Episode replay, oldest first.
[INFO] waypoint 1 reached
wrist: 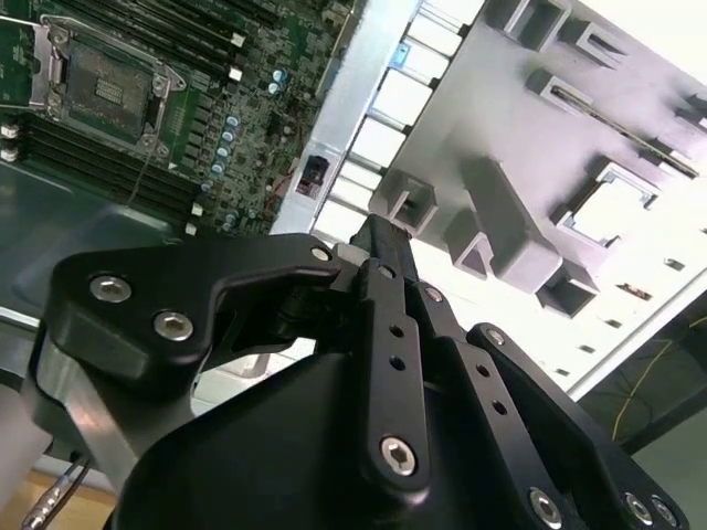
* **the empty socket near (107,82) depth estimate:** 31.7cm
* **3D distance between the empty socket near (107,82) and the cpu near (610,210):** 40.1cm
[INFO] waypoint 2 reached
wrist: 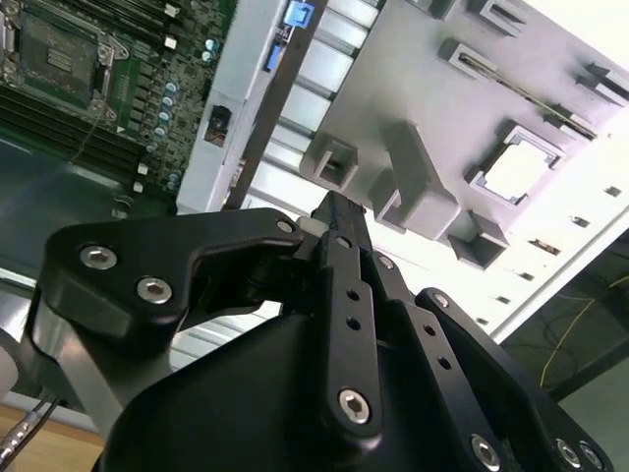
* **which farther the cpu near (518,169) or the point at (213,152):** the cpu near (518,169)
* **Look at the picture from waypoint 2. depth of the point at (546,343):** 163.6cm
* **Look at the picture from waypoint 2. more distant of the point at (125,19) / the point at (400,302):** the point at (125,19)
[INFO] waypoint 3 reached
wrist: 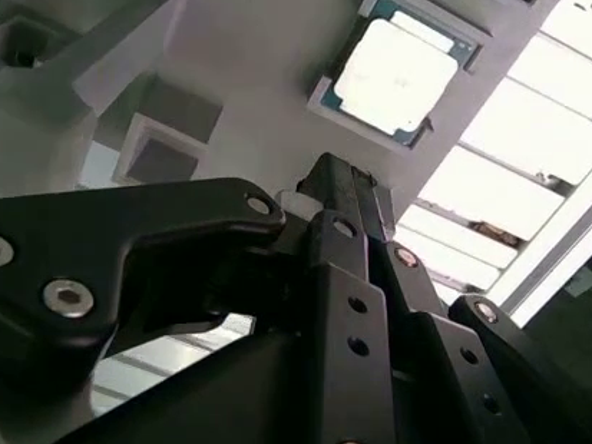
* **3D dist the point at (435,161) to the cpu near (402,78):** 5.5cm
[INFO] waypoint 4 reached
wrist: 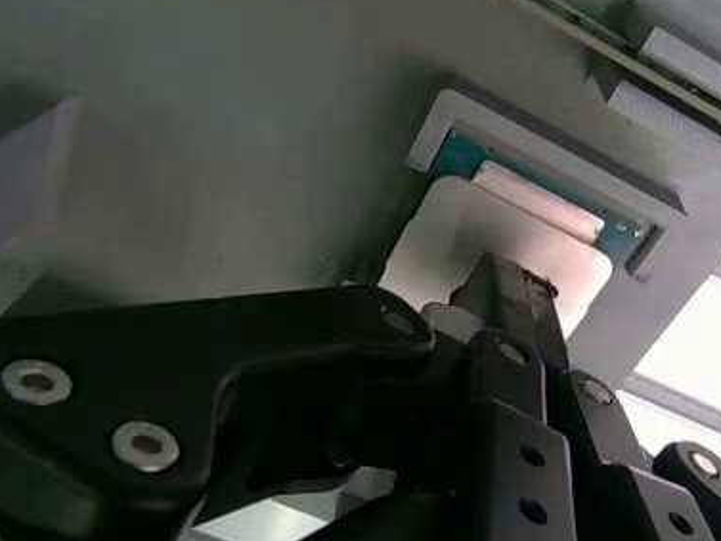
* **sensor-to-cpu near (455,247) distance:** 15.9cm
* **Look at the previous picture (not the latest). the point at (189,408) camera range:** 7.0cm
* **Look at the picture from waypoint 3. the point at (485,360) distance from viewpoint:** 9.4cm
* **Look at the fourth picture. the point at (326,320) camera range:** 10.6cm
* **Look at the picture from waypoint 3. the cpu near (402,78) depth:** 24.4cm
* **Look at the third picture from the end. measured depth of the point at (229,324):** 49.2cm
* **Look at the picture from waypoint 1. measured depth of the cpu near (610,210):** 35.3cm
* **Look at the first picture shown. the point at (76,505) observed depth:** 92.3cm
